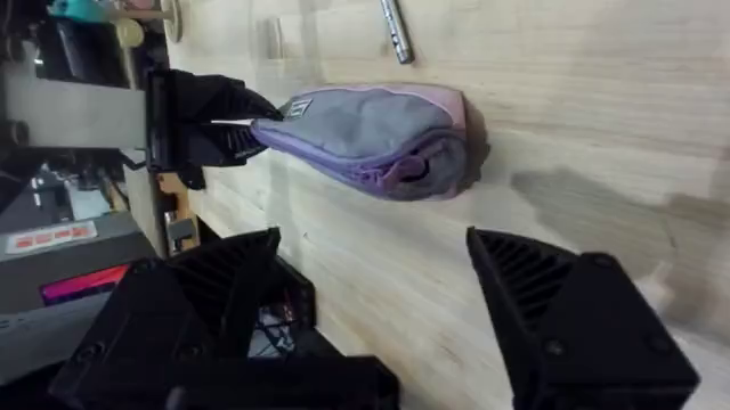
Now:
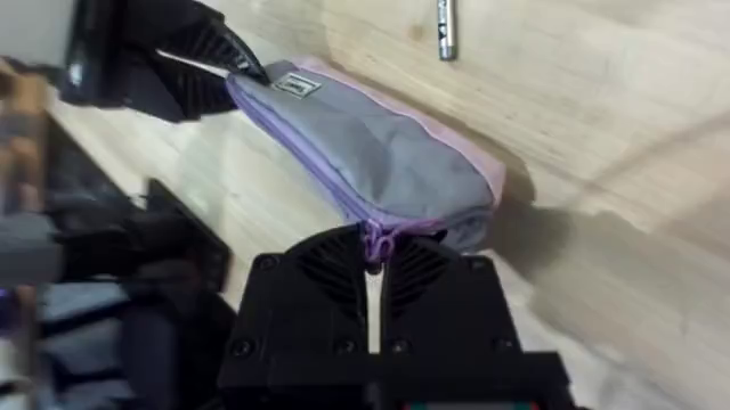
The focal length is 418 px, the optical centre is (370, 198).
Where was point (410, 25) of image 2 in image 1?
[380, 47]
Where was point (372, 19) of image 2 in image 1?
[354, 54]
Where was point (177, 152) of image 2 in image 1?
[264, 211]
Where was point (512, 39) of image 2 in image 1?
[446, 25]
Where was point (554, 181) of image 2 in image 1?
[509, 132]
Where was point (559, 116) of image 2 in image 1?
[497, 74]
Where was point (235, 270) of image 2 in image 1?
[318, 303]
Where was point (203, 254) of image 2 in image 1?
[293, 291]
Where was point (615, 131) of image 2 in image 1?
[542, 69]
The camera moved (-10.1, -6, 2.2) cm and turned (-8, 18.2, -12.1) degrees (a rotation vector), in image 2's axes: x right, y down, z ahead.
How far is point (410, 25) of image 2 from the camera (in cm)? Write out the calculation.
Match in image 1: (380, 47)
Lens distortion: small
Without the rotation = (380, 47) rotated by (8, -18.2, 12.1) degrees = (283, -38)
Shift in x = 283 − 410 = -127 px
Pixels from centre = 283 − 370 = -87 px
Depth = (focal length × move right − pixels from centre × move ahead) / shift = (418 × (-10.1) − (-87) × 2.2) / (-127) = (-4221.8 − (-191.4)) / (-127) = -4030.4 / (-127) = 31.7 cm
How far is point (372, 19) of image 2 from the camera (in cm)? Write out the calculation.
Match in image 1: (354, 54)
Lens distortion: small
Without the rotation = (354, 54) rotated by (8, -18.2, 12.1) degrees = (252, -41)
Shift in x = 252 − 372 = -120 px
Pixels from centre = 252 − 370 = -118 px
Depth = (focal length × move right − pixels from centre × move ahead) / shift = (418 × (-10.1) − (-118) × 2.2) / (-120) = (-4221.8 − (-259.6)) / (-120) = -3962.2 / (-120) = 33.0 cm
